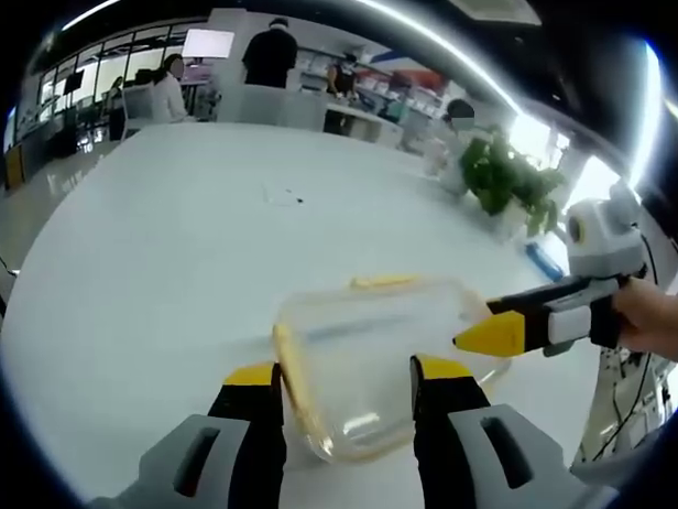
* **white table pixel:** (154, 264)
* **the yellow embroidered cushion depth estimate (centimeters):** no yellow embroidered cushion visible
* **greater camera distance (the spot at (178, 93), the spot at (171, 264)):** spot at (178, 93)
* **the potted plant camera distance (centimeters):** 46.6
